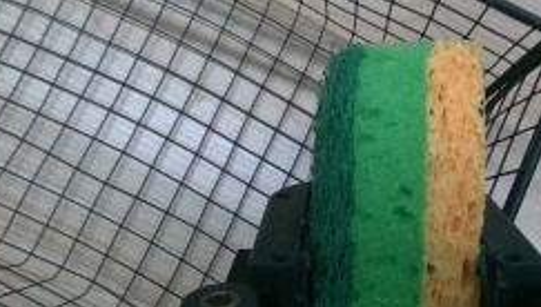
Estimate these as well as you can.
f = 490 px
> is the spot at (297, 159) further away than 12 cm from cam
Yes
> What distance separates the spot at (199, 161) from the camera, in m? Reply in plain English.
The camera is separated from the spot at (199, 161) by 0.201 m.
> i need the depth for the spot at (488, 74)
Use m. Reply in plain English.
The spot at (488, 74) lies at roughly 0.195 m from the camera.
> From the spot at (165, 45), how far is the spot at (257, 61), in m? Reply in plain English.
The real-world distance between the spot at (165, 45) and the spot at (257, 61) is approximately 0.038 m.
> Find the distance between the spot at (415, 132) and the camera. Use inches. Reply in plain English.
The spot at (415, 132) lies at roughly 2.8 in from the camera.
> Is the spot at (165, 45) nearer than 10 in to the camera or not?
Yes
